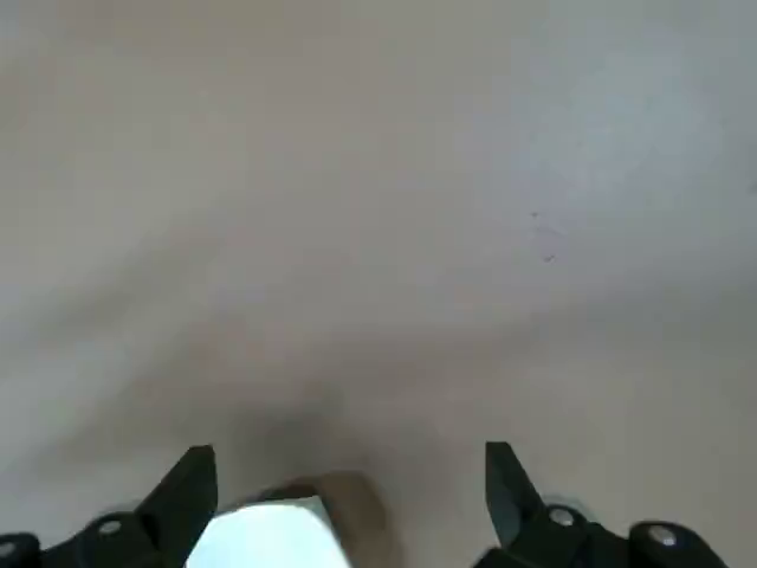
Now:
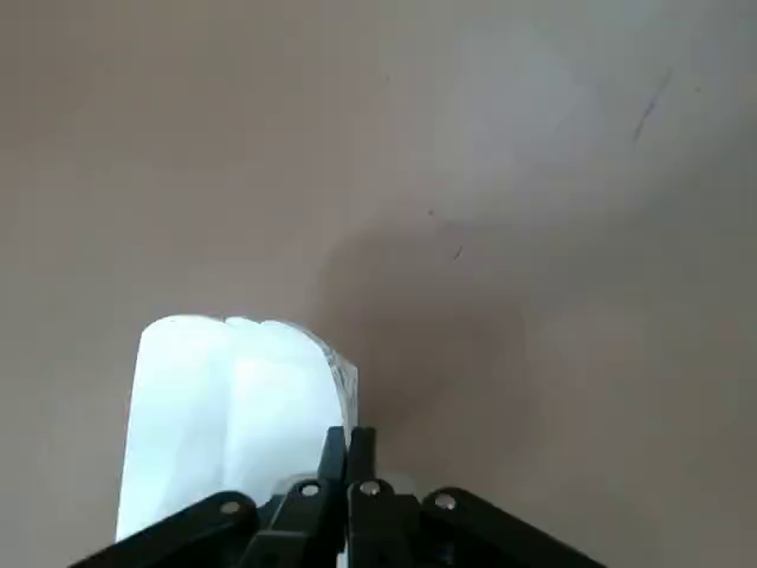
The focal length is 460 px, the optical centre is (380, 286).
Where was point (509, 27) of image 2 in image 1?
[668, 53]
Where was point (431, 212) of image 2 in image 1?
[543, 208]
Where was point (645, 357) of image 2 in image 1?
[716, 400]
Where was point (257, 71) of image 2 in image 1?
[416, 40]
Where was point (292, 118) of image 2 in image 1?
[437, 91]
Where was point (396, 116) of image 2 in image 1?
[535, 112]
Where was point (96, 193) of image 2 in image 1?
[238, 116]
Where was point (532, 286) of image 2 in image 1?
[622, 302]
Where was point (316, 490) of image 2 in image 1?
on the gripper
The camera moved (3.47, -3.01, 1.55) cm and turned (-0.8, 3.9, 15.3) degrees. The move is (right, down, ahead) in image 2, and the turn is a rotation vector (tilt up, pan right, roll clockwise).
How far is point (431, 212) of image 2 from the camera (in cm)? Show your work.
In image 1: (543, 208)
Lens distortion: small
Corrected for the turn = (543, 208) rotated by (0.8, -3.9, -15.3) degrees = (483, 168)
Parallax in x = 483 - 431 = 52 px
Pixels from centre = 483 - 380 = 103 px
Depth = (focal length * move right - pixels from centre * move ahead) / parallax = (460 * 3.47 - 103 * 1.55) / 52 = (1596.2 - 159.65) / 52 = 1436.55 / 52 = 27.6 cm
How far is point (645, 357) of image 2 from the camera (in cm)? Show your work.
In image 1: (716, 400)
Lens distortion: small
Corrected for the turn = (716, 400) rotated by (0.8, -3.9, -15.3) degrees = (686, 304)
Parallax in y = 304 - 357 = -53 px
Pixels from centre = 304 - 286 = 18 px
Depth = (focal length * move down - pixels from centre * move ahead) / parallax = (460 * (-3.01) - 18 * 1.55) / (-53) = (-1384.6 - 27.9) / (-53) = -1412.5 / (-53) = 26.7 cm
